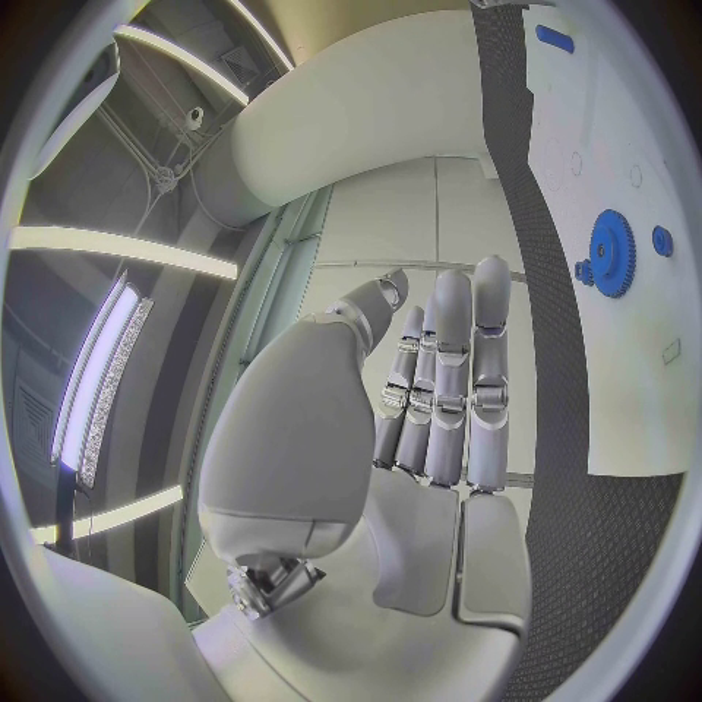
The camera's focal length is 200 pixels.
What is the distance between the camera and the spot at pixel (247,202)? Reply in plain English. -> Roughly 1.462 m.
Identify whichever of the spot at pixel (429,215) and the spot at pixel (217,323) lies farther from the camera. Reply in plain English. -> The spot at pixel (217,323).
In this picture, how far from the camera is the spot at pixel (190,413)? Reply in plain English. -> Close to 1.164 m.
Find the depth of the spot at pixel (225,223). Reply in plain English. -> Its depth is about 1.647 m.
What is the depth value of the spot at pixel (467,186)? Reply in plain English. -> I'd estimate 1.124 m.
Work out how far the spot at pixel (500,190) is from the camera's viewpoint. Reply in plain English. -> Roughly 1.003 m from the viewpoint.
